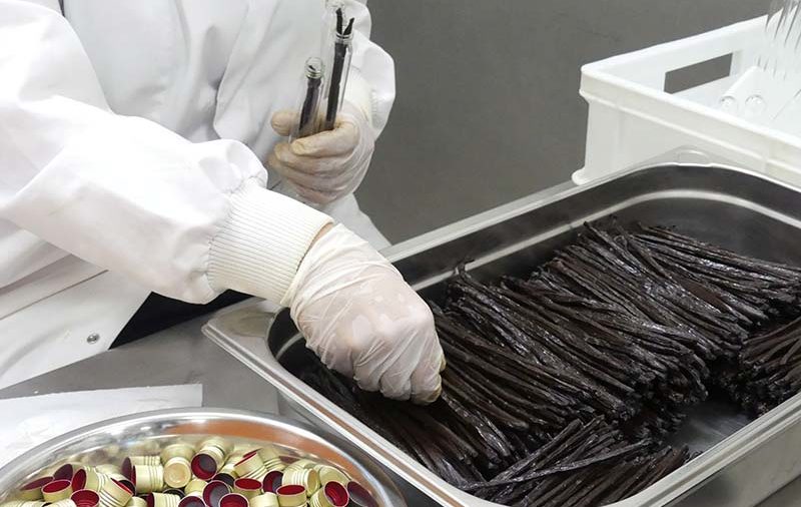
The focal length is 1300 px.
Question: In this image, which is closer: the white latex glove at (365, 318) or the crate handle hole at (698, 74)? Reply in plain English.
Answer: Between the crate handle hole at (698, 74) and the white latex glove at (365, 318), the nearer to the camera turns out to be the white latex glove.

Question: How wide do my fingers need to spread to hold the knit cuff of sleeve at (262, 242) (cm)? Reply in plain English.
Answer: The estimated width of the knit cuff of sleeve at (262, 242) is 8.0 cm.

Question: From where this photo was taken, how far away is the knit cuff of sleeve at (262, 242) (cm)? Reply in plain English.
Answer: The range from the camera to the knit cuff of sleeve at (262, 242) is 88.2 cm.

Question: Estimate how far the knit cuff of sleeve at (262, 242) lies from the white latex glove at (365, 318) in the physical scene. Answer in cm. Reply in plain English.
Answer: Measured in 3D, the distance from the white latex glove at (365, 318) to the knit cuff of sleeve at (262, 242) is 9.1 cm.

